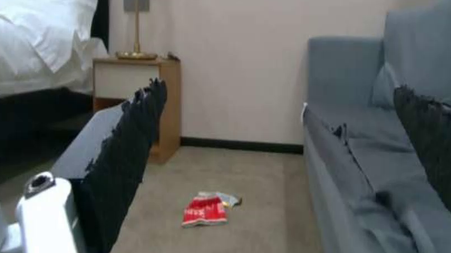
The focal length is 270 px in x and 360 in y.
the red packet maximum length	15.8cm
